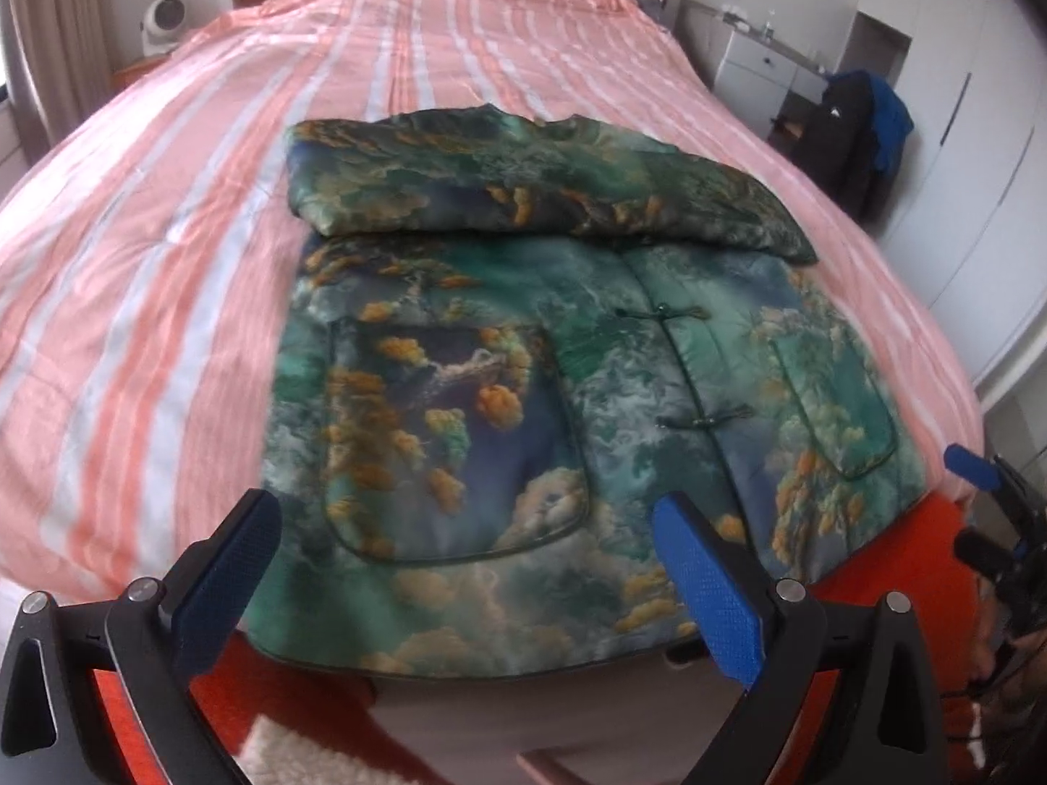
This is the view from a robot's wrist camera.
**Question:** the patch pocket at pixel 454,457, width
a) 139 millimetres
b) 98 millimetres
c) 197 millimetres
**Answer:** a

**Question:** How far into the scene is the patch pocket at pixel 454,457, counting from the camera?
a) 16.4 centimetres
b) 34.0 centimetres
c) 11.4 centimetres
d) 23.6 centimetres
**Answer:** d

